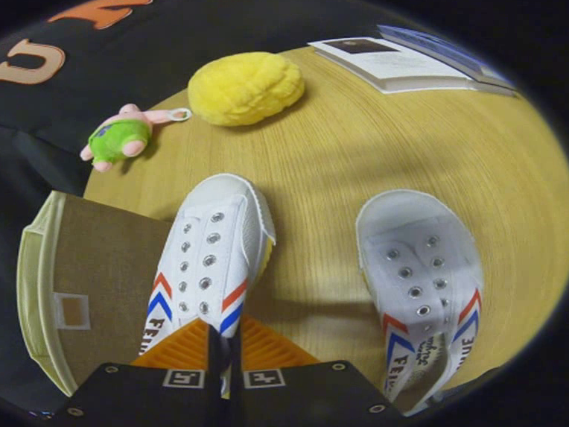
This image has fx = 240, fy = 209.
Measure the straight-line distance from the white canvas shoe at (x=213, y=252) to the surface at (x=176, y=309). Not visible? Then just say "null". Approximately 1.8in.
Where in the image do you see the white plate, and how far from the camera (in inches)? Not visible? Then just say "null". null
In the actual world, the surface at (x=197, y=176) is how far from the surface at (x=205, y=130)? Approximately 3.7in.
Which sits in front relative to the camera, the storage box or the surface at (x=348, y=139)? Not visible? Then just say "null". The storage box.
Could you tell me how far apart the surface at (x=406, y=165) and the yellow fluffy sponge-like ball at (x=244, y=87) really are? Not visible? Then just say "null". Approximately 7.3in.
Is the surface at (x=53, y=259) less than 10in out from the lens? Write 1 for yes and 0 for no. 1
